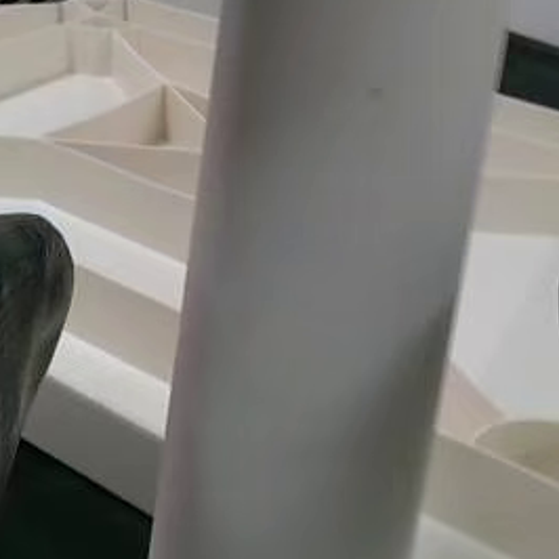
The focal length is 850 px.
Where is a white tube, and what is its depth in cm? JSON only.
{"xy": [362, 32], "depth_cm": 8.1}
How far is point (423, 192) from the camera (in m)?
0.086
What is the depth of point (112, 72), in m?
0.597
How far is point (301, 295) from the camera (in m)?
0.087
